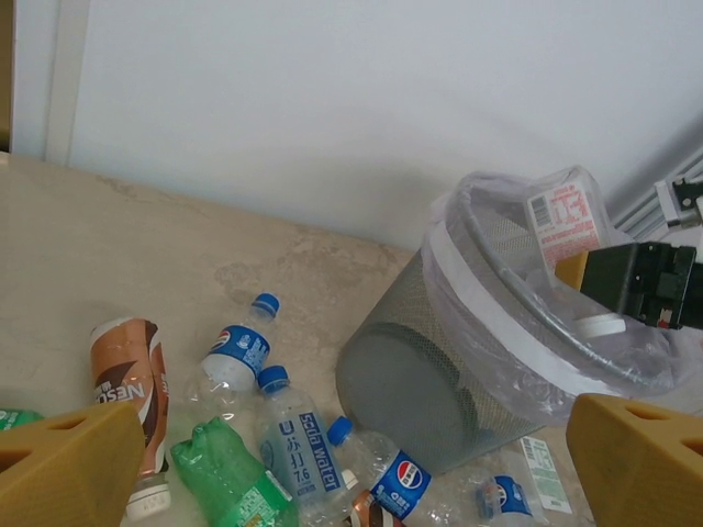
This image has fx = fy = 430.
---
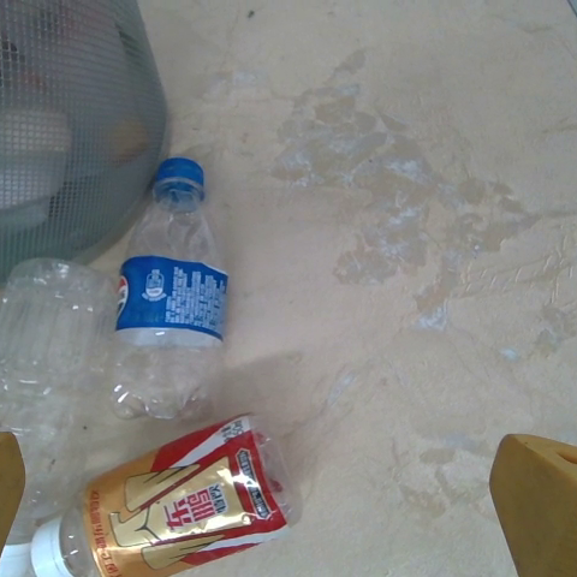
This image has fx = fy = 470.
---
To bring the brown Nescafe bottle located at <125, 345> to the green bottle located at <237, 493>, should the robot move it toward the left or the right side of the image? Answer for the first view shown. Right
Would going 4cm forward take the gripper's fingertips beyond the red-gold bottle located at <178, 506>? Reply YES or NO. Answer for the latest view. NO
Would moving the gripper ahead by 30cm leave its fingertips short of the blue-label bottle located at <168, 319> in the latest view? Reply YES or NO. NO
